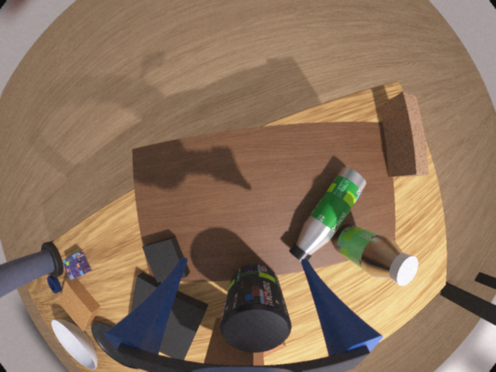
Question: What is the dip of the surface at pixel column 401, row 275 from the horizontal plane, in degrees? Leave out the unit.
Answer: 1

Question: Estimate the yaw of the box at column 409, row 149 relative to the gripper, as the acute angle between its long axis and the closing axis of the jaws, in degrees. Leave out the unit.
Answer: 88

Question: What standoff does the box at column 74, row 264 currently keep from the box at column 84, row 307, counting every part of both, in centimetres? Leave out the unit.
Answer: 1

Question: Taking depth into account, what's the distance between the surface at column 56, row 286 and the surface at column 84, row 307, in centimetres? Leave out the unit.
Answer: 15

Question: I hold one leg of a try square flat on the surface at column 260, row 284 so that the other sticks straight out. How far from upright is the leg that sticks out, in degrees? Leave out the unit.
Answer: 90

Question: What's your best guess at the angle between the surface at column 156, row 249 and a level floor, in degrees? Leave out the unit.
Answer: 0

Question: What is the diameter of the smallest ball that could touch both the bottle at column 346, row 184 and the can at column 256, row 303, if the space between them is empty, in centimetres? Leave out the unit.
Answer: 4

